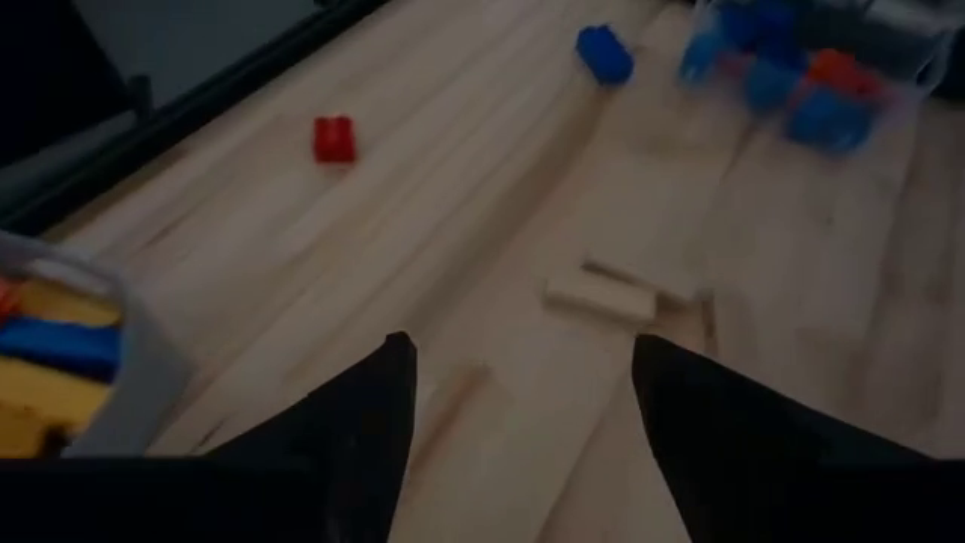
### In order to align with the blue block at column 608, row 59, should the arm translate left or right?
right

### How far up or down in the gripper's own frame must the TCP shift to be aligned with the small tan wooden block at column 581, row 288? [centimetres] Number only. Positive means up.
-6.6

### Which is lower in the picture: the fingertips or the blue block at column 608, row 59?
the fingertips

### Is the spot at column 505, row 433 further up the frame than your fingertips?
no

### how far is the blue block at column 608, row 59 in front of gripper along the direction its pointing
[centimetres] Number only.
41.5

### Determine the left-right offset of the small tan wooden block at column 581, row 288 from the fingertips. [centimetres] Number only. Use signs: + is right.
5.4

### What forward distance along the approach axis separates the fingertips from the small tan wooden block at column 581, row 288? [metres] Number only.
0.211

